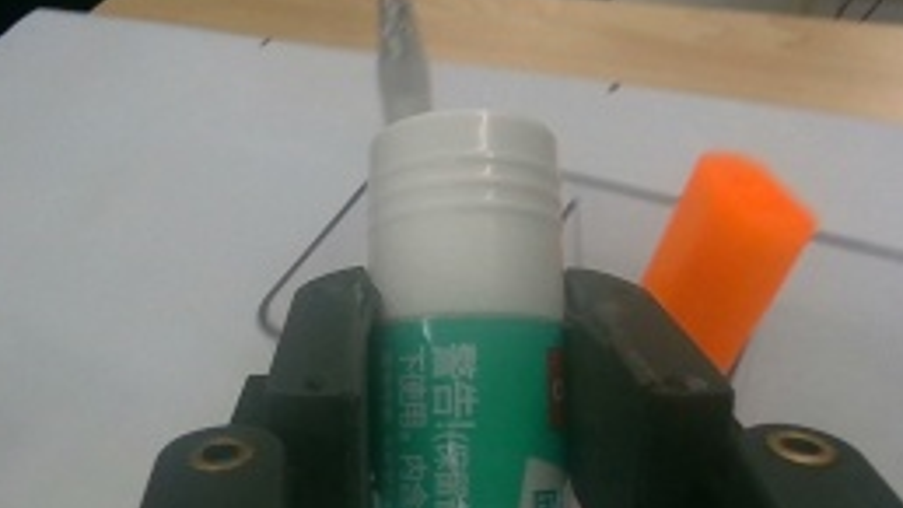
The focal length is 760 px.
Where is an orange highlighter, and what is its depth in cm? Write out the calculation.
Location: (726, 250)
Endpoints: (670, 224), (778, 290)
Apparent size = √((778 − 670)² + (290 − 224)²) = 127 px
Actual size ≈ 2.1 cm
Distance = focal length × actual size ÷ apparent size = 760 × 2.1 ÷ 127 = 12.6 cm
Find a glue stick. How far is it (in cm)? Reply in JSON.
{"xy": [463, 355], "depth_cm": 9.0}
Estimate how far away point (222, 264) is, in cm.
32.0
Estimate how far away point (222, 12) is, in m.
0.500
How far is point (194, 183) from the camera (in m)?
0.359
